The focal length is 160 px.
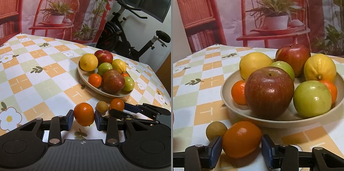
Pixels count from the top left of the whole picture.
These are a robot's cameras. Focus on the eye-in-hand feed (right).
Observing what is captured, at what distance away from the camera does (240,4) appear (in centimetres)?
78.5

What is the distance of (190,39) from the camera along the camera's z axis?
2.651ft

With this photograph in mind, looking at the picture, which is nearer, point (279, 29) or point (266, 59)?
point (266, 59)

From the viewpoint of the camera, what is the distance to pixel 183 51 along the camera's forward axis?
111.2 cm

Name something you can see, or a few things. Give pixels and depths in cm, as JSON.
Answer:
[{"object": "small round fruit", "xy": [215, 130], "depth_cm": 16.7}, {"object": "bowl", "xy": [341, 89], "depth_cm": 21.3}, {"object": "tangerine", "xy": [241, 139], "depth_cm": 13.2}]

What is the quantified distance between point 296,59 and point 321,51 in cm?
85.4

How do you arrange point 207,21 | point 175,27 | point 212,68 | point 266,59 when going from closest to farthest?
point 266,59 → point 212,68 → point 207,21 → point 175,27

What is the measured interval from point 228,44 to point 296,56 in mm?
681

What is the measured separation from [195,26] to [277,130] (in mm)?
798

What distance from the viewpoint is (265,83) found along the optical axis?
17.7cm

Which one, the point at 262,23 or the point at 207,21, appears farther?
the point at 262,23

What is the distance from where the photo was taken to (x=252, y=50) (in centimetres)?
50.5

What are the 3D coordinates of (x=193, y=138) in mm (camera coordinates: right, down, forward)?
(-86, 70, 188)

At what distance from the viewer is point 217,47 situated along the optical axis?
0.622m

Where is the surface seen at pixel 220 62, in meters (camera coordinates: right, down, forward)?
(-0.109, -0.068, 0.441)

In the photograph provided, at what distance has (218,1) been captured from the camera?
0.749 m

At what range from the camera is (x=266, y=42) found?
0.916m

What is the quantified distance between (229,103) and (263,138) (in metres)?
0.108
